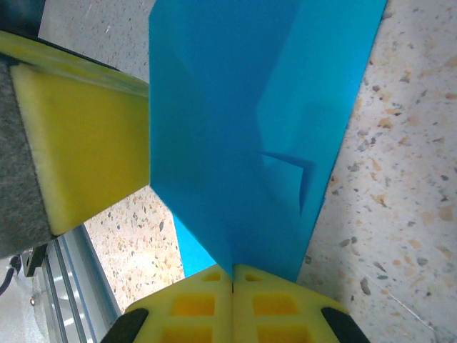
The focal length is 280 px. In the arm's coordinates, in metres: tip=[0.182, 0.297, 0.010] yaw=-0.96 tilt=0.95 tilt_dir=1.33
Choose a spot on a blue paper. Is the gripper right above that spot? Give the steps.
Blue paper: at (254, 82)
Where the gripper would land: (248, 275)
Gap right in the image ≈ 0.014 m
Gap up in the image ≈ 0.063 m
Image right, in the arm's axes = (cos(yaw), sin(yaw)) = (cos(-0.96), sin(-0.96)) = (0.574, -0.819)
Image up, in the arm's axes = (-sin(yaw), cos(yaw)) = (0.819, 0.574)
Move = gap right · image right + gap up · image up = 0.014 · (0.574, -0.819) + 0.063 · (0.819, 0.574) = (0.060, 0.025) m
Goal = tip + move = (0.182, 0.297) + (0.060, 0.025) = (0.242, 0.322) m
Distance to move = √(0.060² + 0.025²) = 0.065 m
Lined up (within 0.02 m)? 0.065 ≥ 0.02, so no
